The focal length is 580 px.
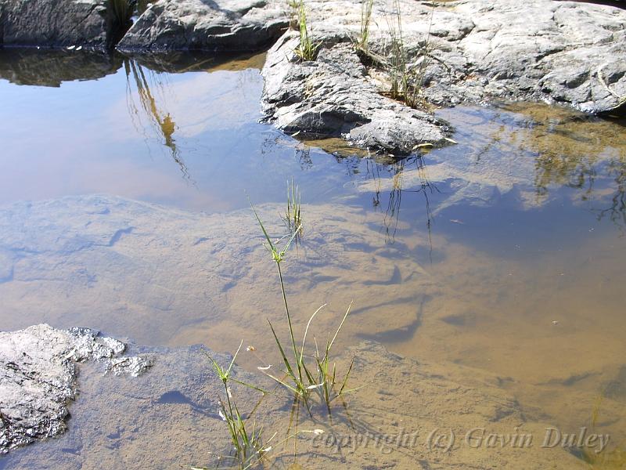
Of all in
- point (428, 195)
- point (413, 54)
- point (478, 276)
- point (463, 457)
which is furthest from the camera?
point (413, 54)

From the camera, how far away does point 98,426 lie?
6.82 ft

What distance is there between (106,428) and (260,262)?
1104 mm

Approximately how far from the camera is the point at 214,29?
6082mm

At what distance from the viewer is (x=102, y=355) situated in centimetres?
239

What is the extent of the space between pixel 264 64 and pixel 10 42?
317 centimetres

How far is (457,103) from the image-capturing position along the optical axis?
4543 millimetres

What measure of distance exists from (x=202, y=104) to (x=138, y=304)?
261 cm

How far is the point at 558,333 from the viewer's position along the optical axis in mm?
2408

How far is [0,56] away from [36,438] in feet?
18.8

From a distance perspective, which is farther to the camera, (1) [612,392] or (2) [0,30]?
(2) [0,30]

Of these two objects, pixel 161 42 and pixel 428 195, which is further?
pixel 161 42

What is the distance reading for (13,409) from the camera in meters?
2.06

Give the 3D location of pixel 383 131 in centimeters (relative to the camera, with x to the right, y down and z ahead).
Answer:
(48, -70, 395)

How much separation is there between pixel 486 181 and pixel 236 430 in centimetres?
218

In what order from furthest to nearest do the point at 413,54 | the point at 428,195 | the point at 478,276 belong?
the point at 413,54 → the point at 428,195 → the point at 478,276

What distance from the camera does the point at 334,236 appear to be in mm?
3098

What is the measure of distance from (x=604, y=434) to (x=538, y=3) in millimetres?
4582

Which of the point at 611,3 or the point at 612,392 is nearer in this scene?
the point at 612,392

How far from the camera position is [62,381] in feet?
7.30

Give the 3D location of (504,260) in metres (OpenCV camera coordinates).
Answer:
(0.93, 0.12, 2.83)

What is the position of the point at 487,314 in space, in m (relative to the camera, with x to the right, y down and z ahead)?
(0.76, 0.34, 2.53)

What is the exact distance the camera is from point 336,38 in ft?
16.9
